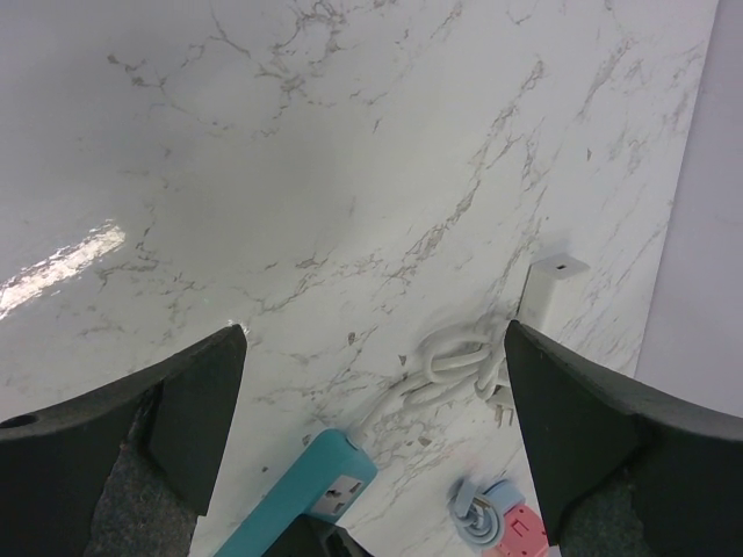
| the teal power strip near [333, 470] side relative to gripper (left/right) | left |
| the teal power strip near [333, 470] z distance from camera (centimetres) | 31.1 |
